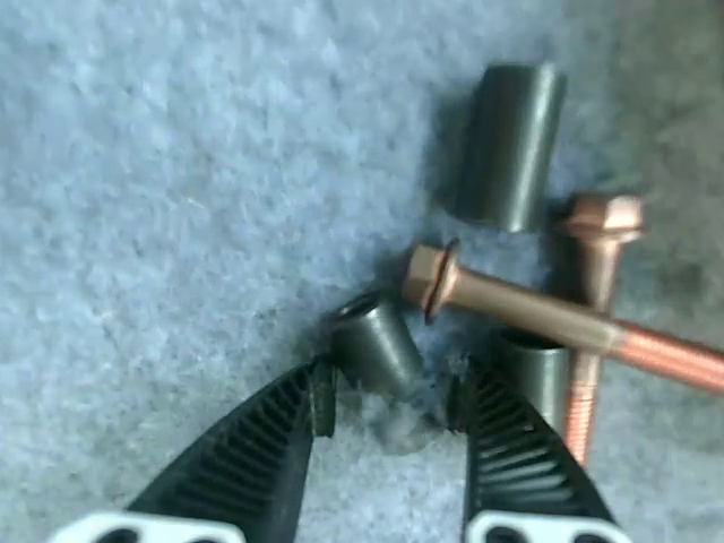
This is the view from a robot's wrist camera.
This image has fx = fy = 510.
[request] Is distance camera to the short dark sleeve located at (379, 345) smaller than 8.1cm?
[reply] nope
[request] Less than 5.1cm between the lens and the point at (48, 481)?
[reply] nope
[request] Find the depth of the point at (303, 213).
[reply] 11.7cm
